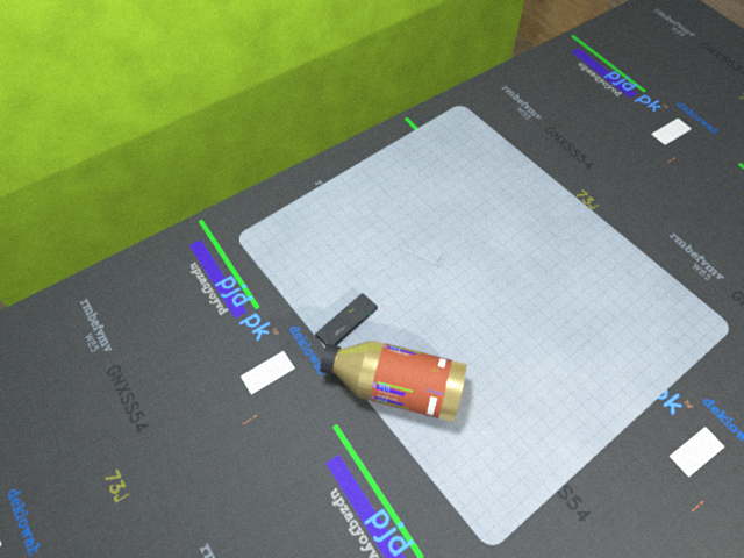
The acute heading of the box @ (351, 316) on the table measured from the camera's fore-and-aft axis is 45°.
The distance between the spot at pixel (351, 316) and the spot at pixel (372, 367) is 0.10m.
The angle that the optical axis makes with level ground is 59°.
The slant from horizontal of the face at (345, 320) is 0°.
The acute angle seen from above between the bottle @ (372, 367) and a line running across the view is 16°.
